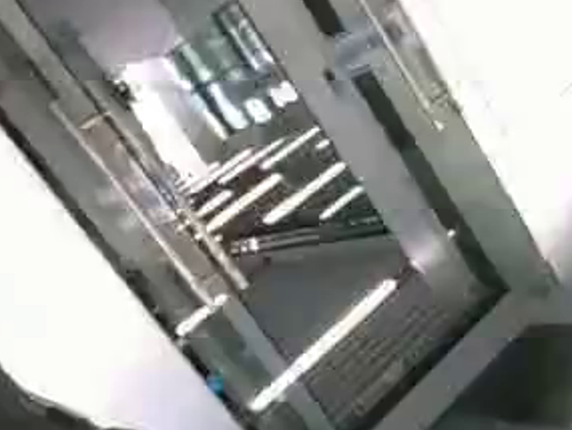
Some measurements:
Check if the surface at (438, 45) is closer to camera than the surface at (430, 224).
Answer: Yes.
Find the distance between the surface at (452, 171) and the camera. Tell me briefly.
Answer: The scene depth at the surface at (452, 171) is 3.62 m.
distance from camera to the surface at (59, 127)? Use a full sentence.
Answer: The camera is separated from the surface at (59, 127) by 2.98 m.
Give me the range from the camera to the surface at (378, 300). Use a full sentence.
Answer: The camera is separated from the surface at (378, 300) by 3.76 m.
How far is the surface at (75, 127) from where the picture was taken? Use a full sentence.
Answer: The estimated depth of the surface at (75, 127) from the camera is 2.97 m.
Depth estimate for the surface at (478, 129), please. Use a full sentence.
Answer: The camera sees the surface at (478, 129) at a depth of 3.38 m.
